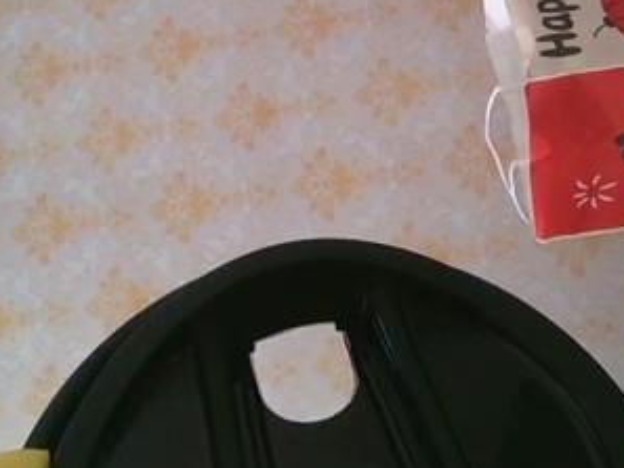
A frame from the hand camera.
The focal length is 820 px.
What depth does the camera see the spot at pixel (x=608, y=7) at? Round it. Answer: 38 centimeters.
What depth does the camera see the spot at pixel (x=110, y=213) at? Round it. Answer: 70 centimeters.
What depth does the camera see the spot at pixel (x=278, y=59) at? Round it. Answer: 69 centimeters.
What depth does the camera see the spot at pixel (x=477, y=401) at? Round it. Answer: 10 centimeters.
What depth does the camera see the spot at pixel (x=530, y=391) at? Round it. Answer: 9 centimeters.
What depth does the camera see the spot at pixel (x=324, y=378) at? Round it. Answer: 63 centimeters.
